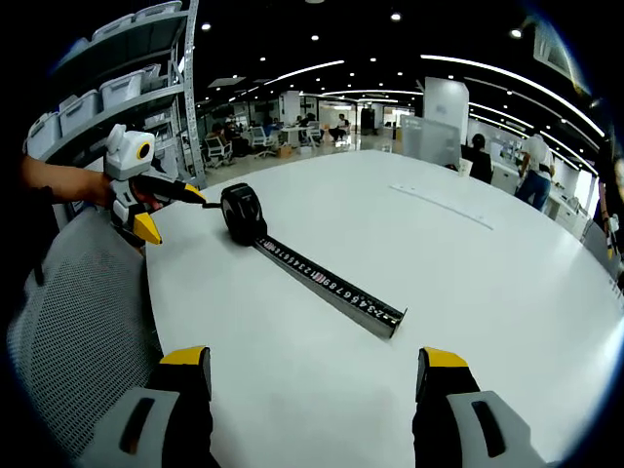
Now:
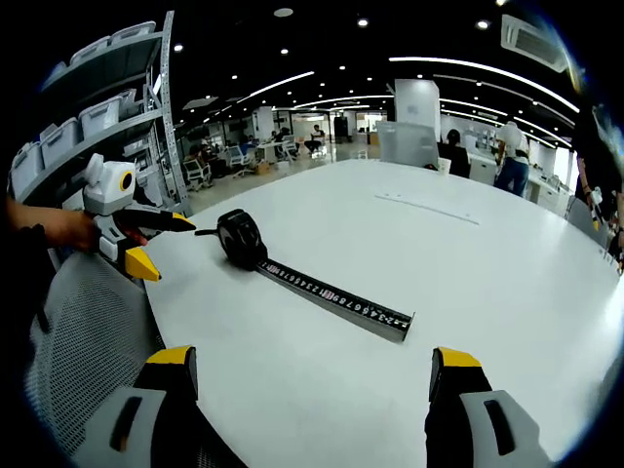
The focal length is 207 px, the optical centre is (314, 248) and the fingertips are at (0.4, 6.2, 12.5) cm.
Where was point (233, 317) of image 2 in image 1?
[222, 289]
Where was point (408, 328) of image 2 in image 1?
[397, 324]
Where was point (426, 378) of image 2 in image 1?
[414, 378]
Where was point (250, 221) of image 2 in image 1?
[252, 195]
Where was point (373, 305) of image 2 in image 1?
[364, 295]
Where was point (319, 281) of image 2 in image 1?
[312, 262]
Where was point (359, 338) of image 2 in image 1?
[346, 328]
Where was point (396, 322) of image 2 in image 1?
[385, 317]
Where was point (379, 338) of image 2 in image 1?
[366, 331]
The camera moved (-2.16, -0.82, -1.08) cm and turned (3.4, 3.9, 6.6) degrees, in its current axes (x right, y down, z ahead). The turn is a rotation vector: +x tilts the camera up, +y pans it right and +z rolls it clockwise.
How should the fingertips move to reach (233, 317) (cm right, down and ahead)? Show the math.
Same point in image 1: (222, 289)
Lens distortion: small
Corrected for the turn = (222, 289) rotated by (-3.4, -3.9, -6.6) degrees = (209, 315)
Disparity in x = 209 − 233 = -24 px
Pixels from centre = 209 − 314 = -105 px
Depth = (focal length × move right − pixels from centre × move ahead) ÷ disparity = (207 × (-2.16) − (-105) × (-1.08)) ÷ (-24) = (-447.12 − 113.4) ÷ (-24) = -560.52 ÷ (-24) = 23.4 cm
Right of the camera ≈ -10.0 cm
Down from the camera ≈ 8.5 cm
From the fingertips = (right, down, depth) − fingertips = (-10.0, 8.5, 23.4) − (0.4, 6.2, 12.5) = (-10.4, 2.3, 10.9) cm
Would closing now pinch that exact spot? no
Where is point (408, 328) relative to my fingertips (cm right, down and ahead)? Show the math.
Same point in image 1: (397, 324)
Lens distortion: too large to triangulate
Depth ≈ 18.2 cm
Right of the camera ≈ 9.4 cm
Down from the camera ≈ 8.0 cm
From the fingertips = (right, down, depth) − fingertips = (9.4, 8.0, 18.2) − (0.4, 6.2, 12.5) = (9.0, 1.8, 5.7) cm
Would closing now pinch that exact spot? no
